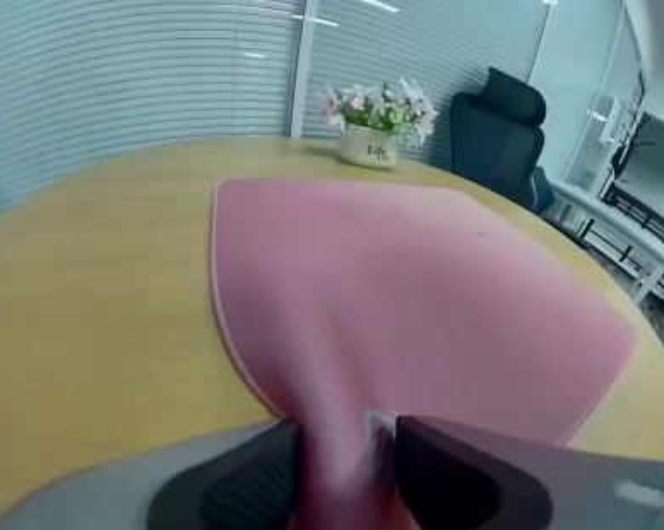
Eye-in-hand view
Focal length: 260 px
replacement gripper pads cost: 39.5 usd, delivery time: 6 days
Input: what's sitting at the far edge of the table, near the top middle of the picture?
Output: a pot of flowers
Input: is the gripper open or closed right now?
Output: closed on the pink material
Input: What is the distance between the camera and the surface at 154,286? Tell me briefly.
Output: 163 millimeters, roughly.
Input: Seen from the camera, which is farther off, the surface at 550,190 or the surface at 411,450? Answer in a sentence.
Output: The farther one is the surface at 550,190.
Input: what is distance of the mat at 426,293 to the camera
Tell me briefly.
Output: Somewhere near 192 millimeters.
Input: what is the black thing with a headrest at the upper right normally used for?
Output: sitting on
Input: What's the camera depth reading for the surface at 416,207? Tell me briefly.
Output: Estimated at 355 millimeters.
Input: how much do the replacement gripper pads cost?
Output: the replacement gripper pads cost 39.5 usd.
